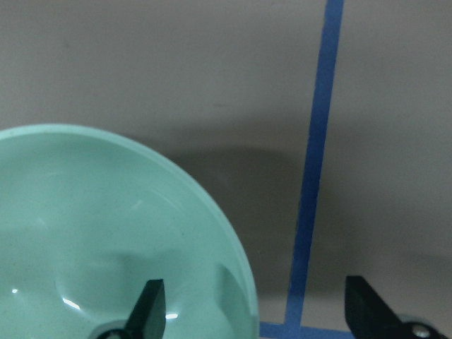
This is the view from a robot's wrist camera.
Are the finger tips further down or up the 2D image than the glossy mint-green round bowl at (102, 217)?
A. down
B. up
A.

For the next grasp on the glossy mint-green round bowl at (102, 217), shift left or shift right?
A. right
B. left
B.

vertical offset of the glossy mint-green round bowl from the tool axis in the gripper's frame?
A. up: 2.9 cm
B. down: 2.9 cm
A.

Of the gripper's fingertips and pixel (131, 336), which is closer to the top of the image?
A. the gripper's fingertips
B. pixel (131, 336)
A.

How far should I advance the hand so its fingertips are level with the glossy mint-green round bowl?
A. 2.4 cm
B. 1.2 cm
A.

